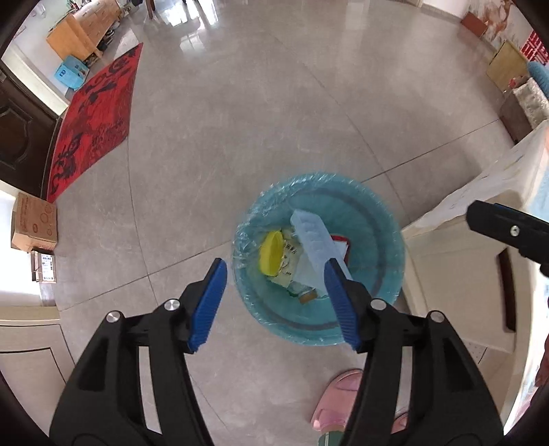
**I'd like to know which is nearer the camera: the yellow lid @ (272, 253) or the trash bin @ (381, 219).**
trash bin

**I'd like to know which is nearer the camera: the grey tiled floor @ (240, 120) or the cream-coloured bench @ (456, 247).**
cream-coloured bench

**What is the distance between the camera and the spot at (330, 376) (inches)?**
16.7

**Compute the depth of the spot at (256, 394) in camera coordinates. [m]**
0.421

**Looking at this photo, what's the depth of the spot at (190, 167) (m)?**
0.583

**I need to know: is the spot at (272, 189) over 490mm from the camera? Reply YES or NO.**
NO

